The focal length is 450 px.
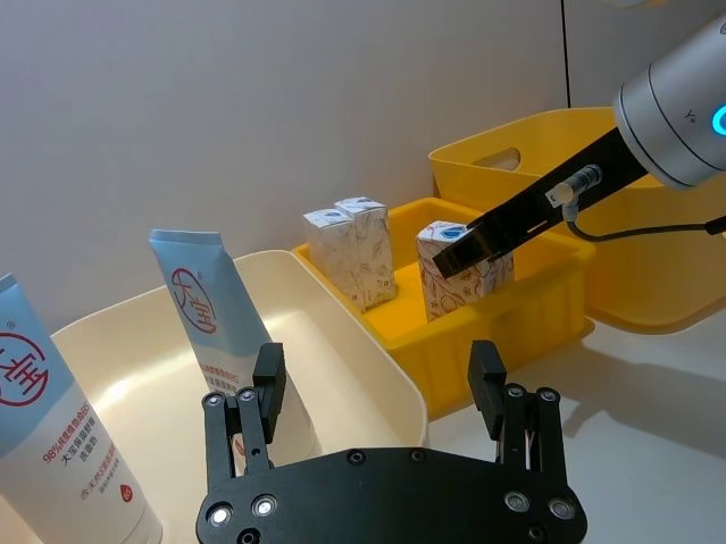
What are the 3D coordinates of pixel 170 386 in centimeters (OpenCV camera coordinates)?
(-18.4, 11.0, 42.7)

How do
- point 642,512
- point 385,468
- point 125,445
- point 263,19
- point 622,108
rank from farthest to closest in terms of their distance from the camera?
point 263,19 → point 125,445 → point 642,512 → point 622,108 → point 385,468

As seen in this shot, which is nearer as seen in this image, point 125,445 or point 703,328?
point 703,328

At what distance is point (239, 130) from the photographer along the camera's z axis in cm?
43.6

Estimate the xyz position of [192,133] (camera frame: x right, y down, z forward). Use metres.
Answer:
(-0.161, -0.131, 0.421)

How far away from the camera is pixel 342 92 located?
1.517 ft

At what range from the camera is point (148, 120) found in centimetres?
40.4

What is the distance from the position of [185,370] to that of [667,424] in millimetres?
402

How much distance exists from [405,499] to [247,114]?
404mm

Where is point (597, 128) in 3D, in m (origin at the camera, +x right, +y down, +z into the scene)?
(0.272, -0.166, 0.516)

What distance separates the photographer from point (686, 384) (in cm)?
28.0

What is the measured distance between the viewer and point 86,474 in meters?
0.23

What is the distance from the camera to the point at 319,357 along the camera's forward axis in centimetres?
40.9

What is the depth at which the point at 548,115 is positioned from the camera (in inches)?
21.82

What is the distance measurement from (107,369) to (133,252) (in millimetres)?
119

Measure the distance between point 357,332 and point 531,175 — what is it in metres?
0.19

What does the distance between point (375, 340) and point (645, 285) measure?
7.81 inches

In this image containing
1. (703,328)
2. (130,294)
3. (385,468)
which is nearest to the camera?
(385,468)

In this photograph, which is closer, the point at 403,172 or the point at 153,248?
the point at 153,248

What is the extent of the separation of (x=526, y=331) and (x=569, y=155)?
338 mm

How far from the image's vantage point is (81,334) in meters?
0.42

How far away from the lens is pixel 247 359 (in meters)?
0.23

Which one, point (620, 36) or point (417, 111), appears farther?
point (620, 36)
